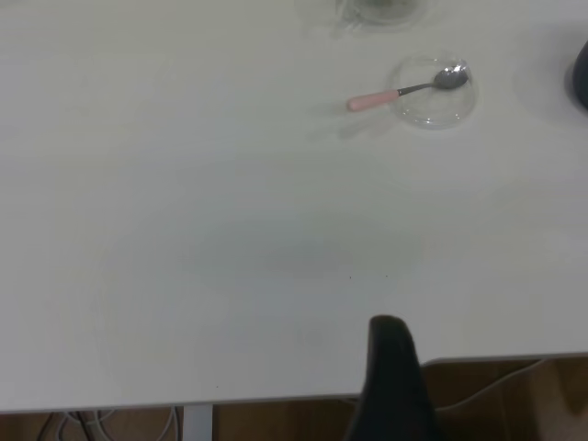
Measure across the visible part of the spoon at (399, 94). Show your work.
Actual span ≈ 12.7 cm
Edges: (350, 110), (467, 73)
Span in the image = √((467 − 350)² + (110 − 73)²) = 123 px
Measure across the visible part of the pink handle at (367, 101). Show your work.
Actual span ≈ 5.2 cm
Edges: (347, 106), (398, 95)
Span in the image = √((398 − 347)² + (106 − 95)²) = 52 px
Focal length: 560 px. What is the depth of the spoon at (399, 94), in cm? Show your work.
Depth = focal length × actual span ÷ span in the image = 560 × 12.7 ÷ 123 = 57.8 cm
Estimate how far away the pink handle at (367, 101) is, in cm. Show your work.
Depth = focal length × actual span ÷ span in the image = 560 × 5.2 ÷ 52 = 56.0 cm
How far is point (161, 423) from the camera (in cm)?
117.9
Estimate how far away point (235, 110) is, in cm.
56.6
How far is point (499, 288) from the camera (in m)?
0.485
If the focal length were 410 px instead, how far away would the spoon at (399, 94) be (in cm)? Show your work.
Depth = focal length × actual span ÷ span in the image = 410 × 12.7 ÷ 123 = 42.3 cm
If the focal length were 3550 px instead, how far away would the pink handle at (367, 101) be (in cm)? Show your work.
Depth = focal length × actual span ÷ span in the image = 3550 × 5.2 ÷ 52 = 355.0 cm
